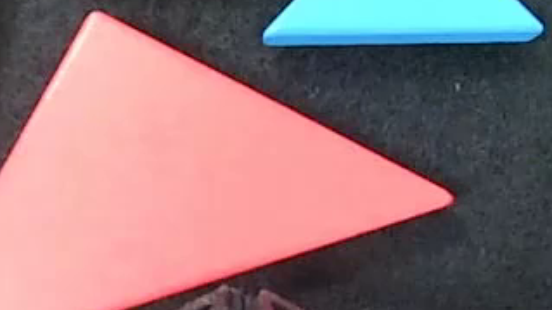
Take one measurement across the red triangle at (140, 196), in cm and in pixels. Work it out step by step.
True size ≈ 4.7 cm
Endpoints: (84, 20), (172, 294)
Size in pixels = sqrt((172 - 84)^2 + (294 - 20)^2) = 288 px
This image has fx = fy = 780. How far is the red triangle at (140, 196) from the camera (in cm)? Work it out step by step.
Depth = focal length * true size / size in pixels = 780 * 4.7 / 288 = 12.7 cm
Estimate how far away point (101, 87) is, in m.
0.129
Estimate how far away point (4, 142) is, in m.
0.136
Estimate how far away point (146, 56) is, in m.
0.130
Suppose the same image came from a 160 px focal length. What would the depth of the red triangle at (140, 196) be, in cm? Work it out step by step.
Depth = focal length * true size / size in pixels = 160 * 4.7 / 288 = 2.6 cm
